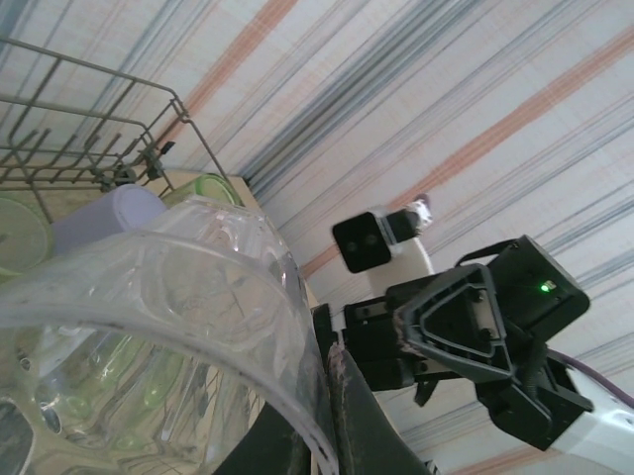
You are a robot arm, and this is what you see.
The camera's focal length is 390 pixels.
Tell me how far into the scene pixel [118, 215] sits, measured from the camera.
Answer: 11.9 in
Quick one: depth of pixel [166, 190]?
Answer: 25.5 in
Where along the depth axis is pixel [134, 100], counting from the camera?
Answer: 21.1 in
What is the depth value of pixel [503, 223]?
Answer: 27.9 in
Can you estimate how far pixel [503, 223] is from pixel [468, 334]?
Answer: 22.3 in
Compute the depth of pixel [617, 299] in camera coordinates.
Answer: 25.3 in
